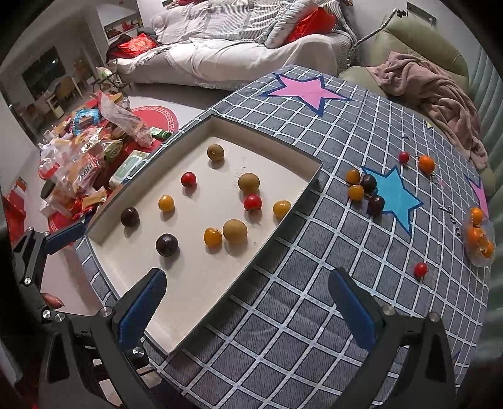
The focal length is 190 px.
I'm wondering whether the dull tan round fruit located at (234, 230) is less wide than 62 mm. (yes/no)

Yes.

